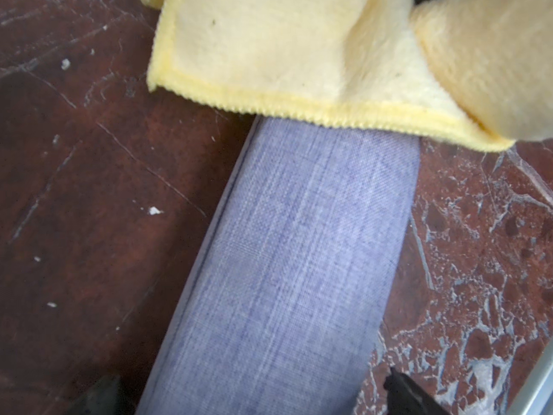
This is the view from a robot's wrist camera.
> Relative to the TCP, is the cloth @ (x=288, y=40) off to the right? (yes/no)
Yes
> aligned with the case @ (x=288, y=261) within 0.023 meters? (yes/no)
No
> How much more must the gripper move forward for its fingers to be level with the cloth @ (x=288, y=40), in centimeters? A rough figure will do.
Roughly 5 centimeters ahead of the tips.
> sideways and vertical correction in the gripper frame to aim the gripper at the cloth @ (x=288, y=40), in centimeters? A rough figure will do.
Go 1 centimeter right and 10 centimeters up.
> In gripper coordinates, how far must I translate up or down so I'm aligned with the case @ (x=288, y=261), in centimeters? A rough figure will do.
Go 4 centimeters up.
